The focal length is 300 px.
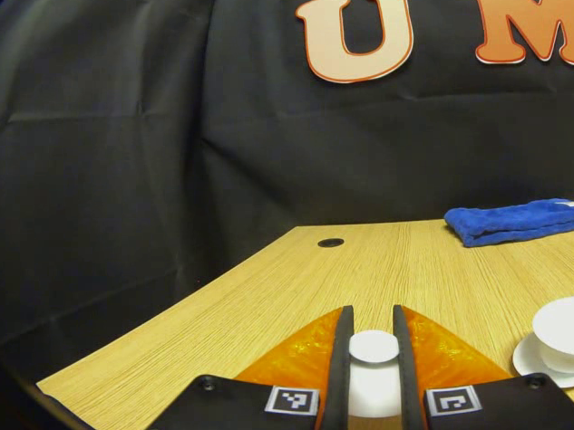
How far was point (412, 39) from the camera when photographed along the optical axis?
51.7 cm

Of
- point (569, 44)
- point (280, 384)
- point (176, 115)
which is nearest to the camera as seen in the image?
point (280, 384)

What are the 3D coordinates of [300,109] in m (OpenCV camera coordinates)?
(0.025, -0.305, 0.705)

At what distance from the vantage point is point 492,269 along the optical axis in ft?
1.164

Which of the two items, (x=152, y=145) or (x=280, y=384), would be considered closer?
(x=280, y=384)

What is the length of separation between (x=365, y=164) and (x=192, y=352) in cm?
59.4

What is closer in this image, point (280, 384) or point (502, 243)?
point (280, 384)

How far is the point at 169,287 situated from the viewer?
721 mm

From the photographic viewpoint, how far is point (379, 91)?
23.58 inches

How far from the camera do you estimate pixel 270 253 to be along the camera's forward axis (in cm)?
62.5

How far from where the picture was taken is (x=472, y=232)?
1.485 feet

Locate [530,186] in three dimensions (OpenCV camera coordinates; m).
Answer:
(0.564, -0.062, 0.501)

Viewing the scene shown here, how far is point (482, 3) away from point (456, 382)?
0.796 metres

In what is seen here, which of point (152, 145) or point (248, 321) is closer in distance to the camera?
point (248, 321)

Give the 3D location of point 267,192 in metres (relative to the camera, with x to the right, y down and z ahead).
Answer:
(-0.059, -0.073, 0.839)

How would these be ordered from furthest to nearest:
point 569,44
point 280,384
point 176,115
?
point 176,115 > point 569,44 > point 280,384

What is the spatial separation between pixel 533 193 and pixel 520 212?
118mm

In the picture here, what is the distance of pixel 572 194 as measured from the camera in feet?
1.451

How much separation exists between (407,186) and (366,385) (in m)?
0.645

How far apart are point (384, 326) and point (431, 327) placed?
7.86 inches

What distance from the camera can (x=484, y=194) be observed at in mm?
569

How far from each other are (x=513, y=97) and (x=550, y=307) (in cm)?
57.0

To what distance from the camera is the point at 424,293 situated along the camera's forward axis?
347mm
